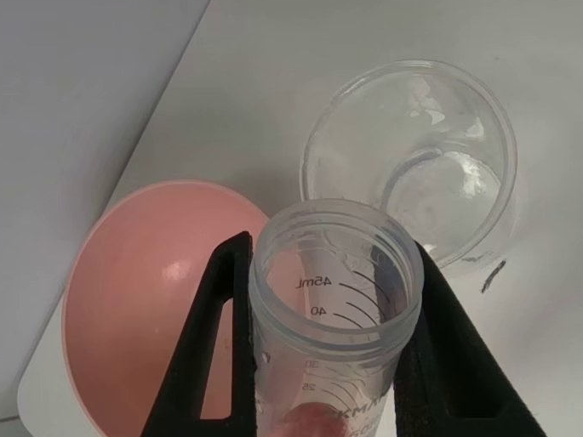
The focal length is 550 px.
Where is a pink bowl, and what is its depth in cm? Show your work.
Position in the image: (156, 237)
Edge pixels: (78, 398), (204, 182)
Span in the image = √((204 - 78)² + (398 - 182)²) = 250 px
Physical span ≈ 13.9 cm
Depth = focal length · physical span / span in the image = 550 · 13.9 / 250 = 30.6 cm
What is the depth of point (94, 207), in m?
0.39
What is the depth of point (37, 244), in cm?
36.6
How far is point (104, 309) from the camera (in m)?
0.33
